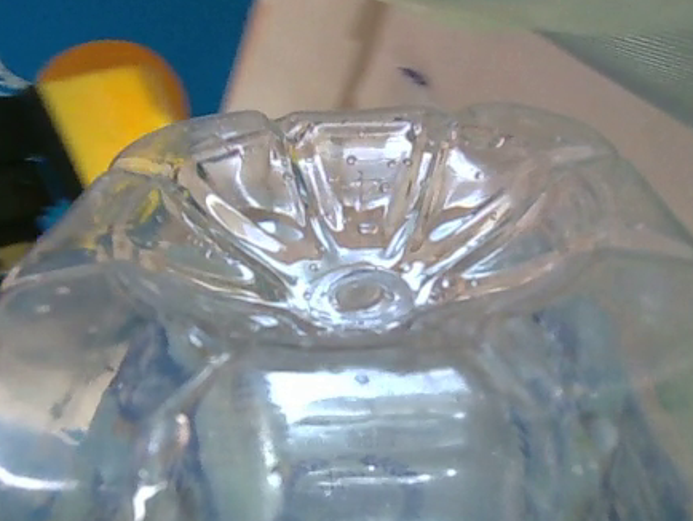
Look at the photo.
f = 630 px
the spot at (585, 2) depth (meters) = 0.142
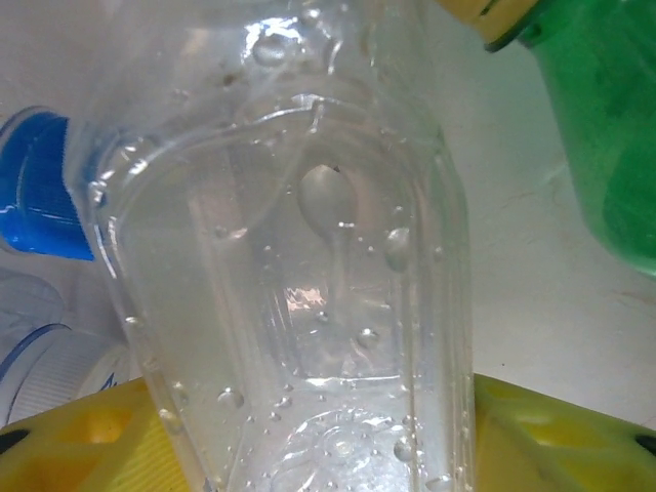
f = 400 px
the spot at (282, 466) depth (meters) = 0.075
